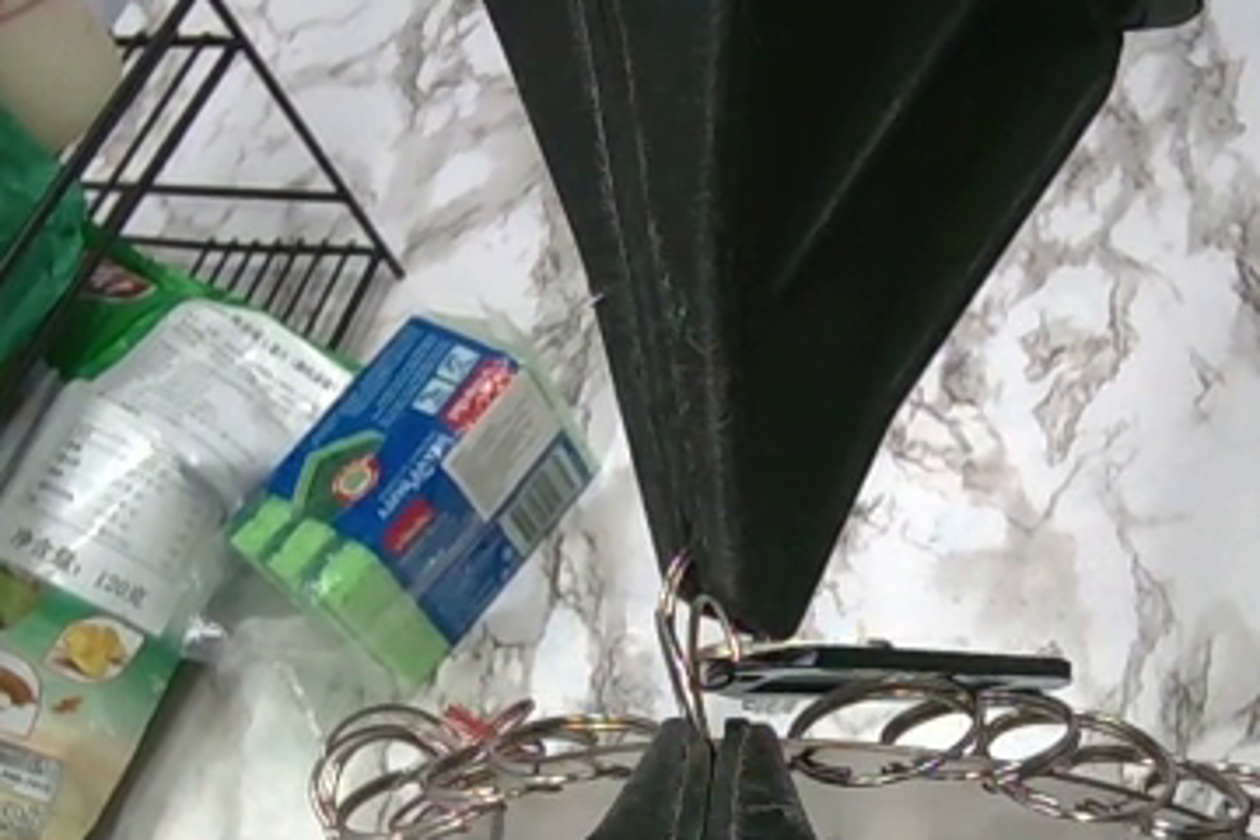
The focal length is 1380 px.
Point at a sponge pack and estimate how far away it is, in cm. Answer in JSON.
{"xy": [421, 477], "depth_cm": 49.2}
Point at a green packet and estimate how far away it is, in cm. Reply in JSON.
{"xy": [29, 642], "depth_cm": 47.0}
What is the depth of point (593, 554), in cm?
54.9
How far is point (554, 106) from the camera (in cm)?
13.6
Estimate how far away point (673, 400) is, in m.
0.142
